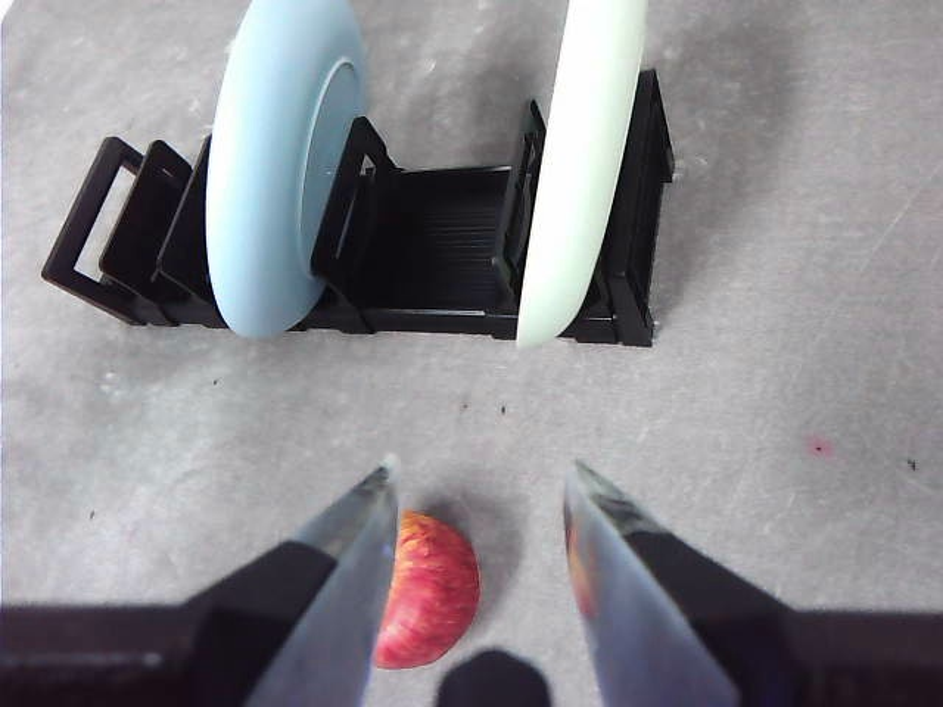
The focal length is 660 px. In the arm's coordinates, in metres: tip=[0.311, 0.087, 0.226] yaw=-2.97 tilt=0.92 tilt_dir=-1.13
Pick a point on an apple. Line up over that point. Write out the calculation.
Apple: at (432, 589)
Spot straight below the gripper: (632, 617)
Offset right in the picture ≈ -0.079 m
Offset up in the picture ≈ 0.007 m
Picture right, in the arm's axes = (cos(yaw), sin(yaw)) = (cos(-2.97), sin(-2.97)) = (-0.985, -0.171)
Picture up, in the arm's axes = (-sin(yaw), cos(yaw)) = (0.171, -0.985)
Move = offset right × picture right + offset up × picture up = -0.079 × (-0.985, -0.171) + 0.007 × (0.171, -0.985) = (0.079, 0.007) m
Target = tip + move = (0.311, 0.087) + (0.079, 0.007) = (0.390, 0.094) m
Length of the move = √(0.079² + 0.007²) = 0.079 m
Lined up before moving (within 0.02 m)? 0.079 ≥ 0.02, so no
